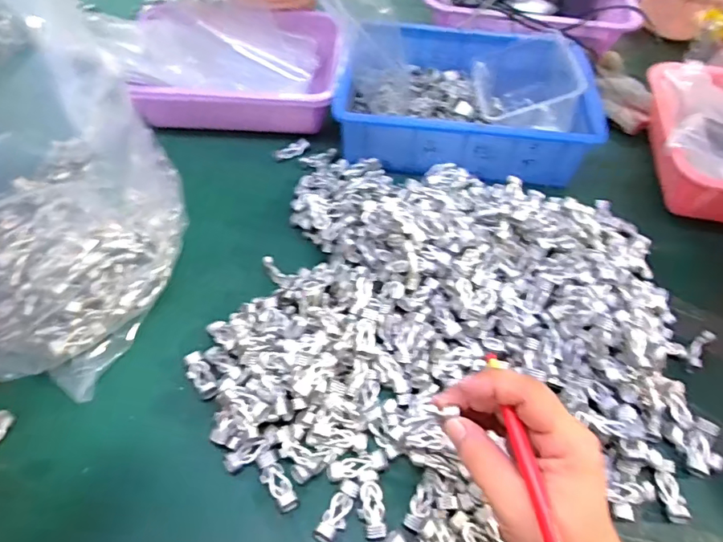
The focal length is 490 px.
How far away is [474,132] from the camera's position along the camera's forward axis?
1.753 feet

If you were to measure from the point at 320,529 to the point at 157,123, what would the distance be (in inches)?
19.24

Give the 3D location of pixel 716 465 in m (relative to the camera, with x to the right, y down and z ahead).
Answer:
(0.285, 0.155, 0.396)

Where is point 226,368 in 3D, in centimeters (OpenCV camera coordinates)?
(-11.4, 8.2, 42.2)

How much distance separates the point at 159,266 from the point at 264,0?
0.39 meters

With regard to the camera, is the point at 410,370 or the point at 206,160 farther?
the point at 206,160

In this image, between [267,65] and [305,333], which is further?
[267,65]

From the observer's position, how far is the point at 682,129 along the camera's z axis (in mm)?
512

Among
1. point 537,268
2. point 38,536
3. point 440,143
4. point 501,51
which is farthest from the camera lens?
point 501,51

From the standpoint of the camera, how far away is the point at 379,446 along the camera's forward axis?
39.7 centimetres

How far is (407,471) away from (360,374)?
0.08m

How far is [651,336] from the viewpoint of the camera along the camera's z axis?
0.41 metres

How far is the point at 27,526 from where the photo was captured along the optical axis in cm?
36.8

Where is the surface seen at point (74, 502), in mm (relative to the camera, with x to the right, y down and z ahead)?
(-217, 174, 384)

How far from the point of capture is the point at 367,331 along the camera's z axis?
43.1cm

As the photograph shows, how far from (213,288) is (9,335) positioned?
0.17 metres

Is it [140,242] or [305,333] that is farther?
[140,242]

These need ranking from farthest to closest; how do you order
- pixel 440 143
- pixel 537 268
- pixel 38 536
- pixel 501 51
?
pixel 501 51 > pixel 440 143 > pixel 537 268 > pixel 38 536

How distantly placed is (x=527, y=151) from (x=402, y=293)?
0.23m

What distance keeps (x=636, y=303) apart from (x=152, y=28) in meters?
0.63

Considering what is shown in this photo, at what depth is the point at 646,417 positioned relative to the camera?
41.4 centimetres

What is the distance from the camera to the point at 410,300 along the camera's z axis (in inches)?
17.78

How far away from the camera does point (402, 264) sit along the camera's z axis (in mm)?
439
